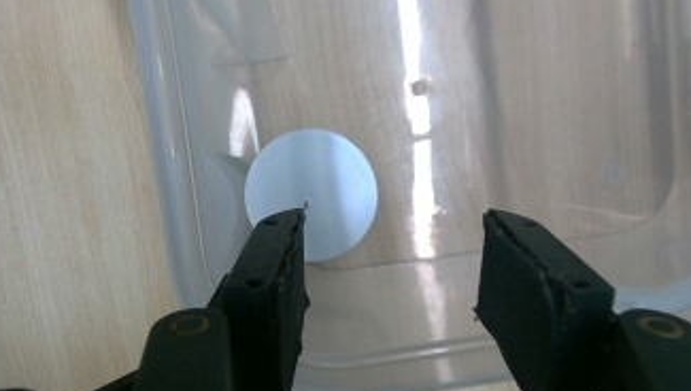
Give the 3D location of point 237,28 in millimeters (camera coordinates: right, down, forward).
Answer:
(-44, -67, 190)

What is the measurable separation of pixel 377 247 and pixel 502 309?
108 mm

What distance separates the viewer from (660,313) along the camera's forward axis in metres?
0.069

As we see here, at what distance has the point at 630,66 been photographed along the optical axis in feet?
0.638

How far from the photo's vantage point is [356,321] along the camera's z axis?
19.8 cm

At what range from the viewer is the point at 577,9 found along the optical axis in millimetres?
193

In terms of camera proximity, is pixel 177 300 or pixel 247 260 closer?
pixel 247 260

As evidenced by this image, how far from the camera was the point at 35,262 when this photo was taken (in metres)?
0.194

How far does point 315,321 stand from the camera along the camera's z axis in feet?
0.648

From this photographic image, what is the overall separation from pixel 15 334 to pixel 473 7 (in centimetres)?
23.6

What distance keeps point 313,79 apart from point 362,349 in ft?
0.382

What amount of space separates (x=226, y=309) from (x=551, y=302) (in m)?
0.052

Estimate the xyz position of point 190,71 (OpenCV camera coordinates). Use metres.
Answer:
(-0.063, -0.050, 0.191)

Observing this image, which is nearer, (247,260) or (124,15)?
(247,260)

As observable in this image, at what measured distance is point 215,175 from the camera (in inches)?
7.60

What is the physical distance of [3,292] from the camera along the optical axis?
0.194 m

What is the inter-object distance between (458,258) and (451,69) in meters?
0.080

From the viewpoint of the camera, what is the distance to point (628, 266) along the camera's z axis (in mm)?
200

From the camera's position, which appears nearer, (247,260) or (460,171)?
(247,260)

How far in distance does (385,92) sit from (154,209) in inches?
4.24

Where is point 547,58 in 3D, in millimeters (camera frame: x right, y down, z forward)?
(84, -57, 193)
